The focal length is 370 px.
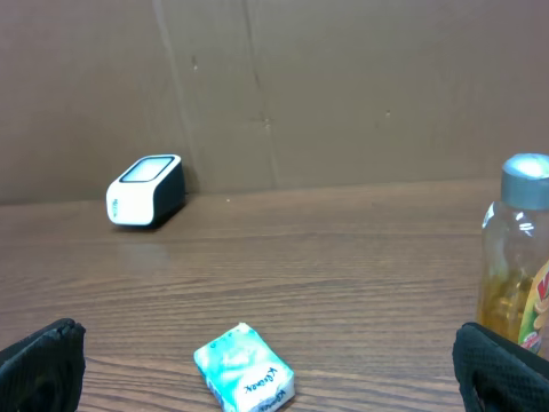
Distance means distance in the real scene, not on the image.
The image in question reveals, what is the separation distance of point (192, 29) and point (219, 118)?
140mm

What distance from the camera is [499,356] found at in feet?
0.252

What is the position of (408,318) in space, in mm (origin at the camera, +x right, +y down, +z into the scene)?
(123, 103, 337)

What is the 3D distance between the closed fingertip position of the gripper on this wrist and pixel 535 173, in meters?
0.200

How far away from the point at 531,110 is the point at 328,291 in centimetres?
39.8

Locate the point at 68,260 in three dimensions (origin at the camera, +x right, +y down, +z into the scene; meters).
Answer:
(-0.300, 0.079, 0.538)

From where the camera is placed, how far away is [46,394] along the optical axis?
0.265 ft

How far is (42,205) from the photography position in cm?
77.3

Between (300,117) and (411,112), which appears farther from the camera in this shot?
(300,117)

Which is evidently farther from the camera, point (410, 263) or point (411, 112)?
point (411, 112)

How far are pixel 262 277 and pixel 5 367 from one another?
0.368 m

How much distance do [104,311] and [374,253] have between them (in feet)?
1.035

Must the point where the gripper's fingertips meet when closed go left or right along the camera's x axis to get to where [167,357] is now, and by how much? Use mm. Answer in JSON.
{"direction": "left", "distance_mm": 99}

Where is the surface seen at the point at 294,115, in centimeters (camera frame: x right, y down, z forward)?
(3.2, -14.5, 59.0)

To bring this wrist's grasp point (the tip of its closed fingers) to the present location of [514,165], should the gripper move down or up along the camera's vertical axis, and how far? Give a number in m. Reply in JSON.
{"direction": "up", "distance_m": 0.059}

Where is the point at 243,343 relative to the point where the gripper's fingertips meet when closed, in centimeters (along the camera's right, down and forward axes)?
(-2.6, 7.7, 20.4)

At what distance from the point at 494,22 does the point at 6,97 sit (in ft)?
2.732

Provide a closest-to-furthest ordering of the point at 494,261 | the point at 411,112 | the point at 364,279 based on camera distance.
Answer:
the point at 494,261 < the point at 364,279 < the point at 411,112

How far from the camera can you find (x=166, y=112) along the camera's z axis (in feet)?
2.097

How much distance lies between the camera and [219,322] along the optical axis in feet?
1.223

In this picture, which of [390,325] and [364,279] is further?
[364,279]

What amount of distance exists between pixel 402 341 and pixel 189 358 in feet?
0.618

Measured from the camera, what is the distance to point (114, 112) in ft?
2.180

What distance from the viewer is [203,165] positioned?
0.670 meters

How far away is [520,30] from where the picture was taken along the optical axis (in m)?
0.475

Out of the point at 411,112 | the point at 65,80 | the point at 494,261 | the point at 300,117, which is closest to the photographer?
the point at 494,261

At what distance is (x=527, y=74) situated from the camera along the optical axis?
1.626 feet
